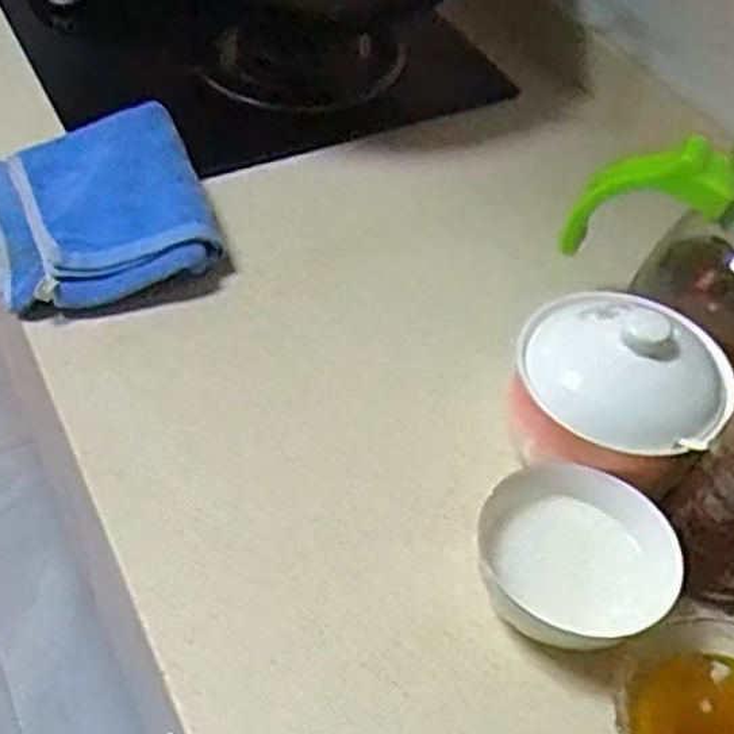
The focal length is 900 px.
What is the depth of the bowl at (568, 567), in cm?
52.7
